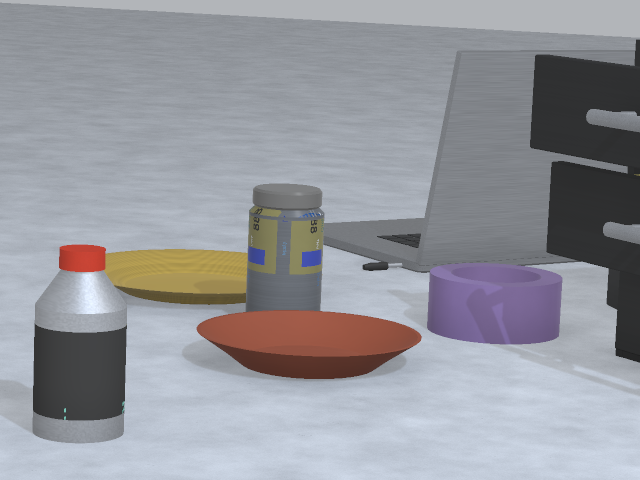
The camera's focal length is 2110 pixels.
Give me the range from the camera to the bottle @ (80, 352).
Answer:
4.4 feet.
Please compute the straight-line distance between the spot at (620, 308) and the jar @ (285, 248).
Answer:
0.9 feet.
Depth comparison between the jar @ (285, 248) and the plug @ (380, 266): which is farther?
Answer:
The plug.
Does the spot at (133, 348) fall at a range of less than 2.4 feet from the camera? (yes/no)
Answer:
No.
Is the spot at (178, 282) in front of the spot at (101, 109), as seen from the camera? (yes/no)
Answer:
Yes.
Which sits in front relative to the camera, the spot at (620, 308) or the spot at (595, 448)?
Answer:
The spot at (595, 448).
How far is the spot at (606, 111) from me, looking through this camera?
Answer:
4.8 feet.
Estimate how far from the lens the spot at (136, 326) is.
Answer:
5.7 feet.
